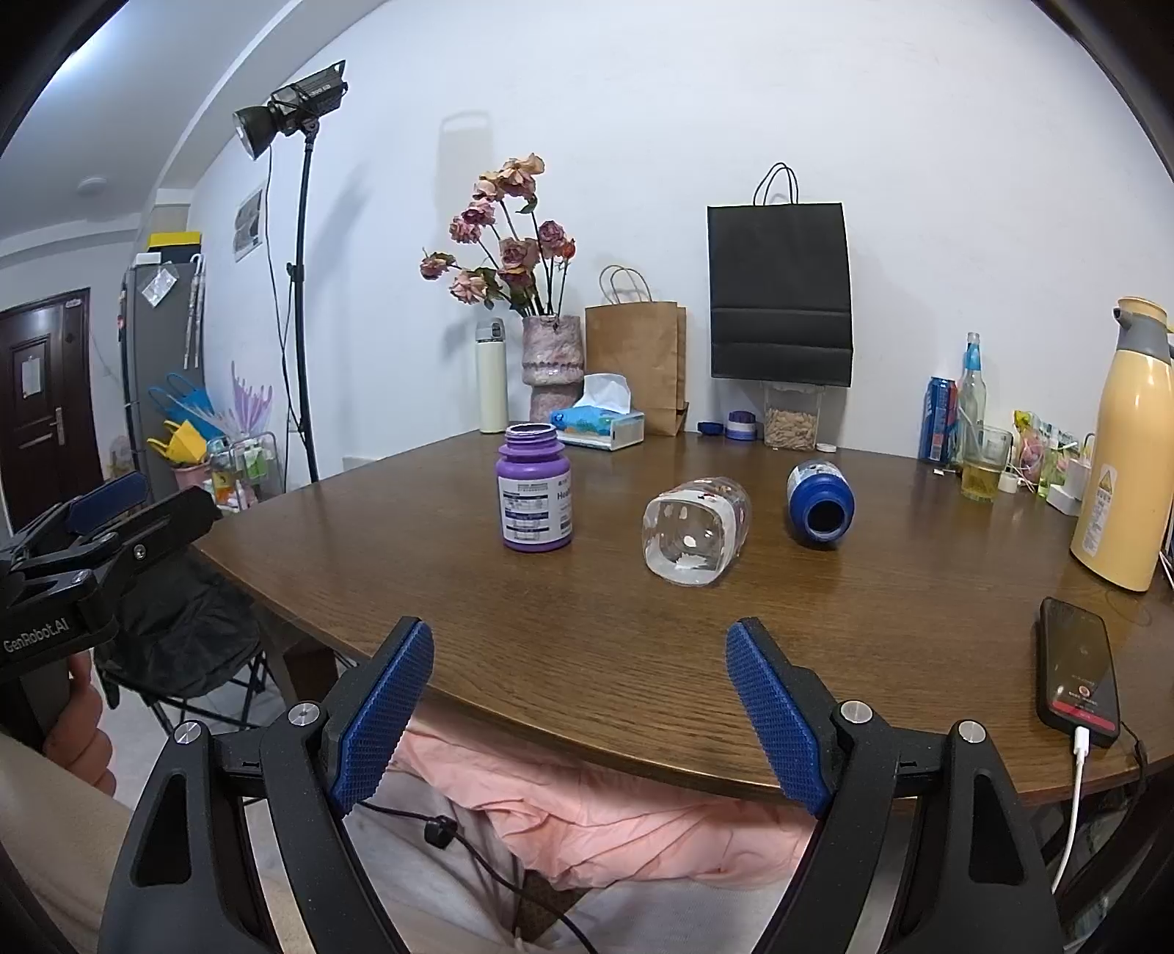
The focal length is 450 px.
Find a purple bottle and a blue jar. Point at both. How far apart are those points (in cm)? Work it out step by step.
Purple bottle: at (532, 468), depth ≈ 34.9 cm
Blue jar: at (821, 501), depth ≈ 34.0 cm
Offset across the image ≈ 24.1 cm
Depth offset = 34.9 - 34.0 = 0.9 cm
Total distance = √(offset across the image² + depth offset²) = √(24.1² + 0.9²) = 24.1 cm
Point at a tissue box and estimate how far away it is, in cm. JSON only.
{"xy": [596, 428], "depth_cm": 72.7}
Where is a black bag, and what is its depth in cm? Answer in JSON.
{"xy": [780, 289], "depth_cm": 64.4}
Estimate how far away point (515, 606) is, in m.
0.295
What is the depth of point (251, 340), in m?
1.590
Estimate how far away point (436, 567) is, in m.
0.349
